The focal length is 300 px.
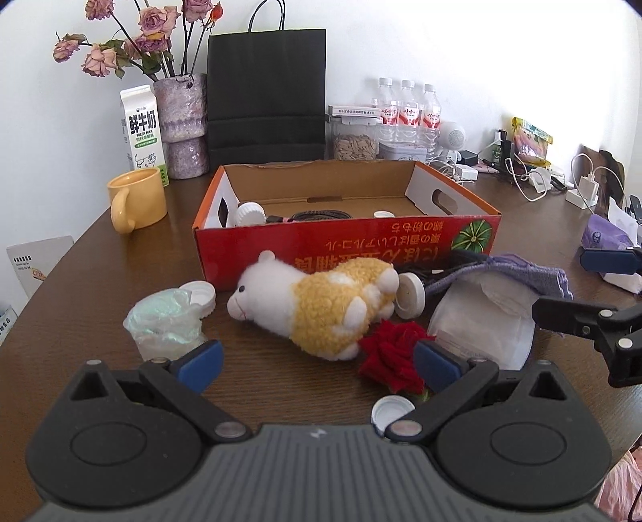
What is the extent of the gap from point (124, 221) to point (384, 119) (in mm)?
606

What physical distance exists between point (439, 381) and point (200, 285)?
23.1 cm

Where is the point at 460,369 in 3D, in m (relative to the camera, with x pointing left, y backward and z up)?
(-0.049, -0.092, -0.035)

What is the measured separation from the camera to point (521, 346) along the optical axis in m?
0.183

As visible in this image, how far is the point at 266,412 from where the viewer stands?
0.602 ft

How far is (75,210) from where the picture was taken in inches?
27.01

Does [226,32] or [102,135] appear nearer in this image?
[226,32]

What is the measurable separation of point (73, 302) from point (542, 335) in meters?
0.513

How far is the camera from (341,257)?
0.285 m

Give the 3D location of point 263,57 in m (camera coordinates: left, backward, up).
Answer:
(0.114, -0.501, 0.435)

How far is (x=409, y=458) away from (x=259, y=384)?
17.2cm

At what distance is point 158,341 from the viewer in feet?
0.579

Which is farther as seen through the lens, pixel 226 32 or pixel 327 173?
pixel 226 32

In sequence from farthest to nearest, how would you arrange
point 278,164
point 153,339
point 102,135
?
point 102,135
point 278,164
point 153,339

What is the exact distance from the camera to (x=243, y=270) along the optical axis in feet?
0.890

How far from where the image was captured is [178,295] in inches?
7.87

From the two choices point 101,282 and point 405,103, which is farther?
point 405,103

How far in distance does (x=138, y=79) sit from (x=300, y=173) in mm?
541

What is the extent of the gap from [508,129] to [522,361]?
877mm

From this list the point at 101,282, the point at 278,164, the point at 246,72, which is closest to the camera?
the point at 101,282

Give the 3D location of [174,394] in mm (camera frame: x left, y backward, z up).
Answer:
(40, -70, -34)

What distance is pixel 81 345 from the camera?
21.3 cm

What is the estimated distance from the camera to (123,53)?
41.1 centimetres
